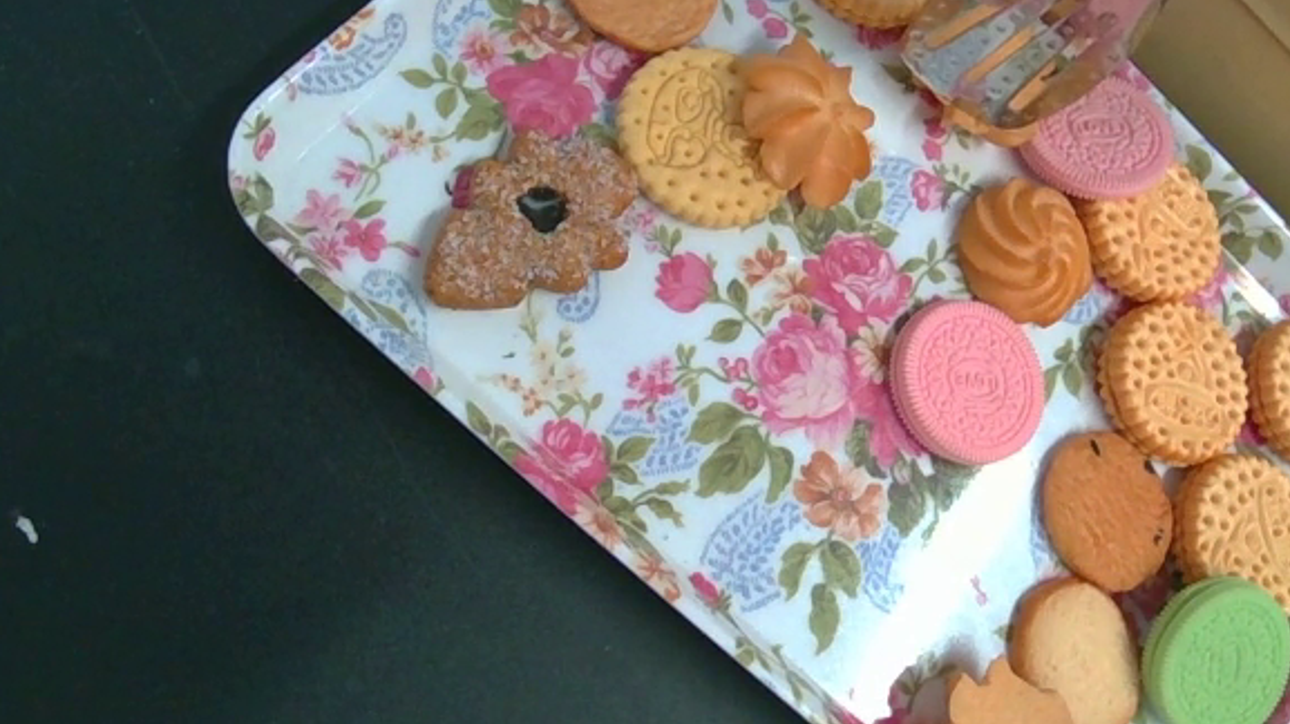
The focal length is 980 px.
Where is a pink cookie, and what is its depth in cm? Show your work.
Pixel: (969, 380)
Opposite edges: (966, 302), (966, 463)
Apparent size = 463 − 302 = 161 px
Real size ≈ 4.3 cm
Distance = focal length × real size / apparent size = 980 × 4.3 / 161 = 26.2 cm
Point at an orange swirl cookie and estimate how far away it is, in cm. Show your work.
Pixel: (1020, 231)
Opposite edges: (1002, 186), (1048, 326)
Apparent size = √((1048 − 1002)² + (326 − 186)²) = 147 px
Real size ≈ 4.0 cm
Distance = focal length × real size / apparent size = 980 × 4.0 / 147 = 26.7 cm
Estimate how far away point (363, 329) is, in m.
0.20
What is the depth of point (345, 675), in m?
0.20
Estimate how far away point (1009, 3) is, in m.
0.23
